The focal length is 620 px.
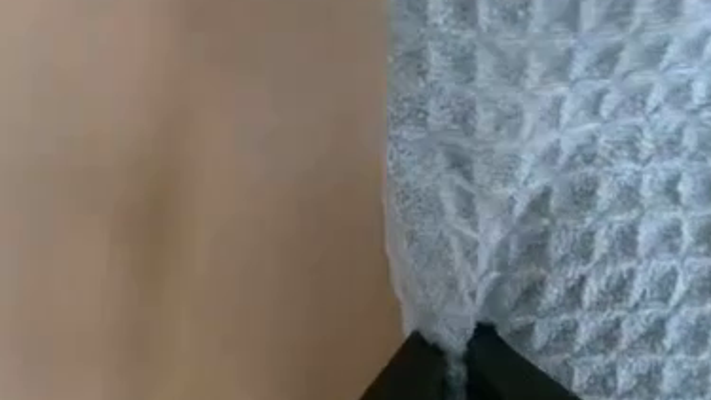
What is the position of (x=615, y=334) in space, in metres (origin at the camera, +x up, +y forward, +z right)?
(-0.026, 0.113, 0.050)

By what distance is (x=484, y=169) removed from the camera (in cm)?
11.2

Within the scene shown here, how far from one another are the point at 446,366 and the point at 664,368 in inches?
2.03

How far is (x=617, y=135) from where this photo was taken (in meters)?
0.115

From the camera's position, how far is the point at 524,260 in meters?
0.113

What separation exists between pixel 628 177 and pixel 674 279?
21 millimetres

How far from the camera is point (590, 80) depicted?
11.3 centimetres

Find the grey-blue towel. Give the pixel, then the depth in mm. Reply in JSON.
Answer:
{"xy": [691, 179], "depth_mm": 113}

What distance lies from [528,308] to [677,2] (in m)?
0.060

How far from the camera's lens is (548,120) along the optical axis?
0.113 meters

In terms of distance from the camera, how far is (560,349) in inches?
4.45

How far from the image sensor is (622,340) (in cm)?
11.2

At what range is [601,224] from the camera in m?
0.113

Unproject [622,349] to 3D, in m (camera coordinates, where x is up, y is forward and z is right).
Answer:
(-0.029, 0.112, 0.051)
